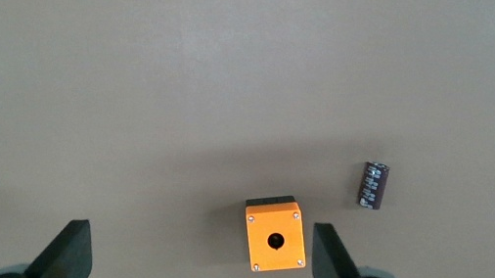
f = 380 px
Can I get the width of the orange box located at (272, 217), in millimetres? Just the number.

72

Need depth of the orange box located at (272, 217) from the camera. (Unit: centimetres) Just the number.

49.7

